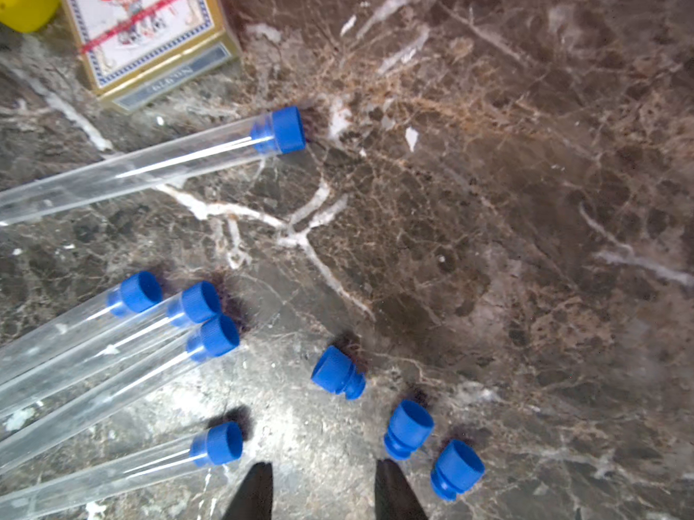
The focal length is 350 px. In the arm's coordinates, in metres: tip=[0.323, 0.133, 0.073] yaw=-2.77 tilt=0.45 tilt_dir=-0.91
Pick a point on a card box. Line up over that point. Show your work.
Card box: at (142, 23)
Spot straight below the gripper: (339, 395)
Error right in the picture ≈ -0.075 m
Error up in the picture ≈ 0.141 m
Picture right, in the arm's axes = (cos(yaw), sin(yaw)) = (cos(-2.77), sin(-2.77)) = (-0.932, -0.363)
Picture up, in the arm's axes = (-sin(yaw), cos(yaw)) = (0.363, -0.932)
Move = error right × picture right + error up × picture up = -0.075 × (-0.932, -0.363) + 0.141 × (0.363, -0.932) = (0.121, -0.104) m
New position = tip + move = (0.323, 0.133) + (0.121, -0.104) = (0.444, 0.029) m
Length of the move = √(0.121² + (-0.104)²) = 0.160 m
Lined up before moving (within 0.02 m)? 0.160 ≥ 0.02, so no
